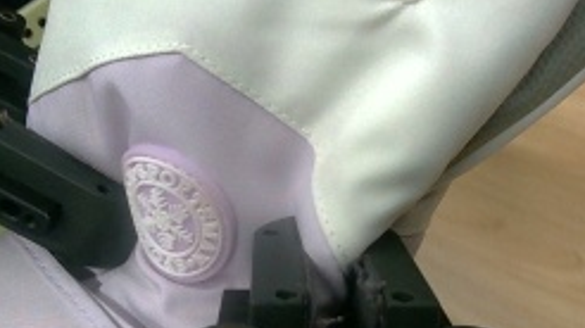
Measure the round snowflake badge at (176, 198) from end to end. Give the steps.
Physical size ≈ 2.5 cm
Edge pixels: (162, 148), (199, 279)
Size in pixels = √((199 - 162)² + (279 - 148)²) = 136 px
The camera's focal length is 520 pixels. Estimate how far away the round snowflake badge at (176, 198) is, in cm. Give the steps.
Depth = focal length × physical size / size in pixels = 520 × 2.5 / 136 = 9.6 cm
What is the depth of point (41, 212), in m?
0.100
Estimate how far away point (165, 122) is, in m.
0.091
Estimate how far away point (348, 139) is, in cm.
8.5
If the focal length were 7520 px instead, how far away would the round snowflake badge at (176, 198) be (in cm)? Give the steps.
Depth = focal length × physical size / size in pixels = 7520 × 2.5 / 136 = 138.2 cm
